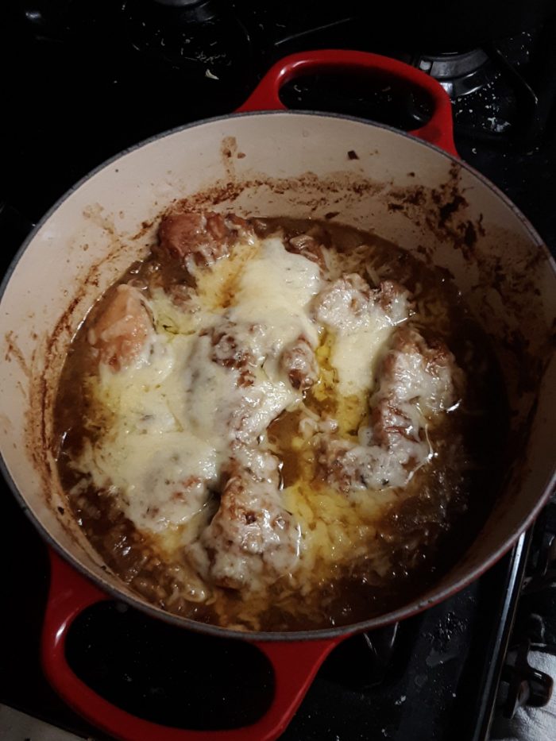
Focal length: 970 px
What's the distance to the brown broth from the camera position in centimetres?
48.9 cm
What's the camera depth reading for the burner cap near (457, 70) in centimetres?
58.9 cm
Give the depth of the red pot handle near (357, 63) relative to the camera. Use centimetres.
51.4 cm
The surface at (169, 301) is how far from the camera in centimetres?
54.8 cm
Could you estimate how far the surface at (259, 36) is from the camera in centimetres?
60.4 cm
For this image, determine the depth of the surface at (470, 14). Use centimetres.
53.5 cm
